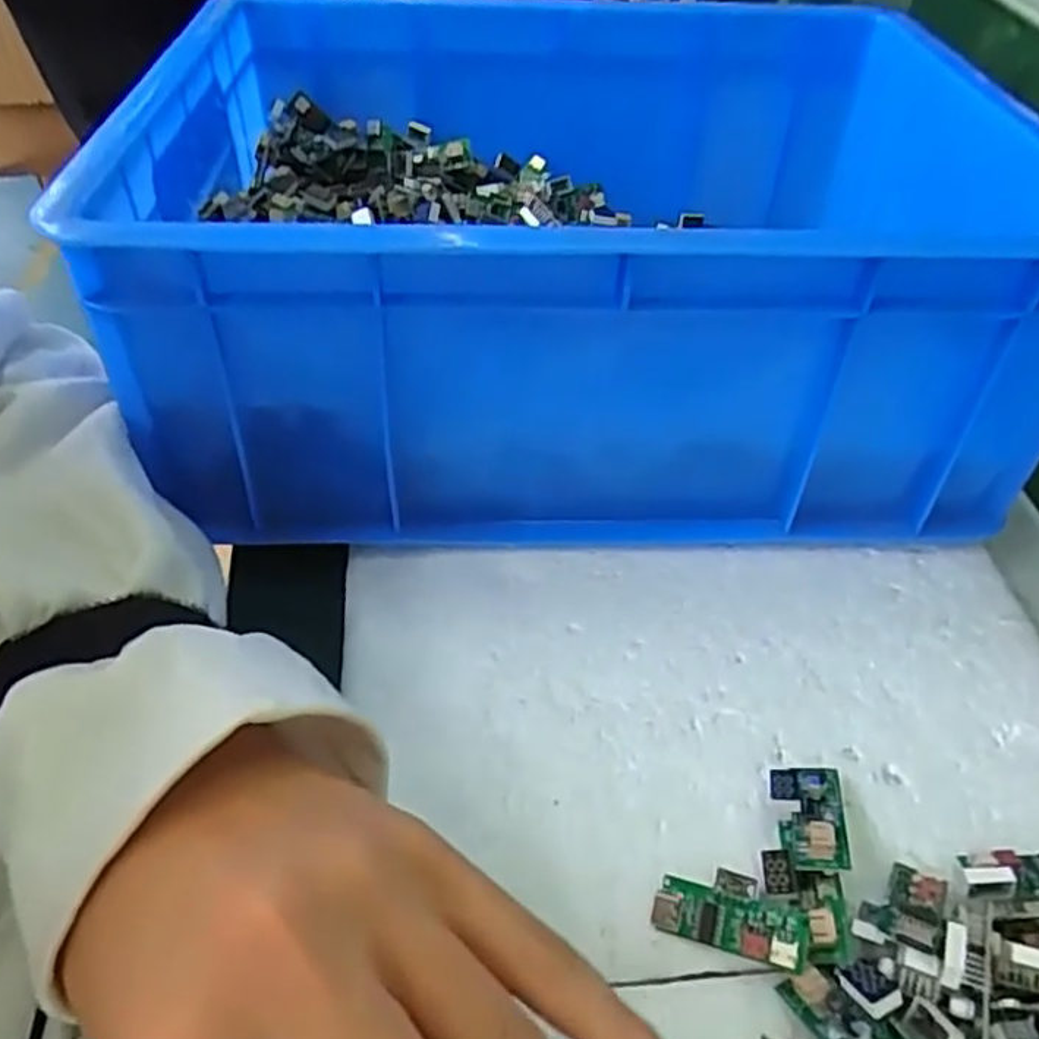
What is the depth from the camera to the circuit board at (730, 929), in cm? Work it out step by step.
Opposite edges: (655, 896), (808, 944)
Physical size across the view ~ 4.3 cm
Size in the image = sqrt((808 - 655)**2 + (944 - 896)**2) = 160 px
Focal length ~ 860 px
Depth = focal length * physical size / size in the image = 860 * 4.3 / 160 = 23.1 cm
